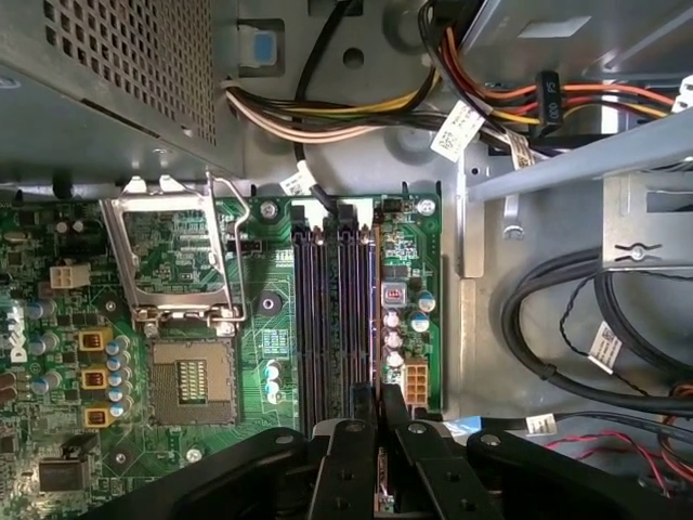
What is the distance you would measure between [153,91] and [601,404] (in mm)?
236

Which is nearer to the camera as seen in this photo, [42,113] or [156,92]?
[42,113]

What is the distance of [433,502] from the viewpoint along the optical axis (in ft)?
0.259

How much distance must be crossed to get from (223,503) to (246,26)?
19.8cm

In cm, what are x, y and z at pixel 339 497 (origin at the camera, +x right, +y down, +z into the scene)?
(-0.1, 4.4, 8.0)

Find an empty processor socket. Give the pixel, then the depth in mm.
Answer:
(191, 373), 203 mm

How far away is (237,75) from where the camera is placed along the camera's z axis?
7.82 inches

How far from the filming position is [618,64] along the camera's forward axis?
16.9cm

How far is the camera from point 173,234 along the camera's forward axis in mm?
199

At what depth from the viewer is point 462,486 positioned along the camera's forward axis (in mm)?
83

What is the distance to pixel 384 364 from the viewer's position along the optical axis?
0.638 ft

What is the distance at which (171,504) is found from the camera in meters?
0.078

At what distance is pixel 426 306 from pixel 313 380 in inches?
2.46

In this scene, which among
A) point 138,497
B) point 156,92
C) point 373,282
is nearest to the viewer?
point 138,497

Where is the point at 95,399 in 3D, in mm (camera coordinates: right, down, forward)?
(-121, 65, 204)

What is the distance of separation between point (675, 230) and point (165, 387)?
224 millimetres

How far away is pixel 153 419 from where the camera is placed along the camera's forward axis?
0.670 ft
